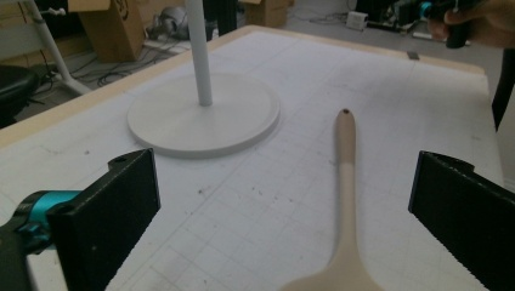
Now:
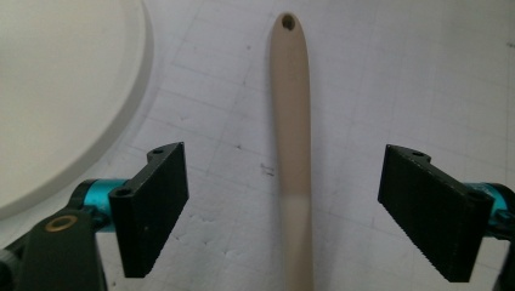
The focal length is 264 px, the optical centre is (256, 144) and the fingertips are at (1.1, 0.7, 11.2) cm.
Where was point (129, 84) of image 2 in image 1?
[269, 123]
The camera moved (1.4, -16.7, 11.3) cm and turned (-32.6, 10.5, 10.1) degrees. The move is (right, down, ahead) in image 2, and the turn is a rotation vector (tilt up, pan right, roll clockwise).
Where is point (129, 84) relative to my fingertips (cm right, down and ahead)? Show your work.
Match in image 1: (269, 123)
Lens distortion: small
Without the rotation = (269, 123) rotated by (32.6, -10.5, -10.1) degrees = (195, -55)
Parallax in y = -55 − 84 = -139 px
Pixels from centre = -55 − 144 = -199 px
Depth = (focal length × move down − pixels from centre × move ahead) / parallax = (264 × (-16.7) − (-199) × 11.3) / (-139) = (-4408.8 − (-2248.7)) / (-139) = -2160.1 / (-139) = 15.5 cm
Right of the camera = (x − centre x) × depth / focal length = (129 − 256) × 15.5 / 264 = -7.5 cm
Down from the camera = (y − centre y) × depth / focal length = (84 − 144) × 15.5 / 264 = -3.5 cm
Offset = (right, down, depth) − fingertips = (-7.5, -3.5, 15.5) − (1.1, 0.7, 11.2) = (-8.6, -4.2, 4.3) cm
Between the fingers? no
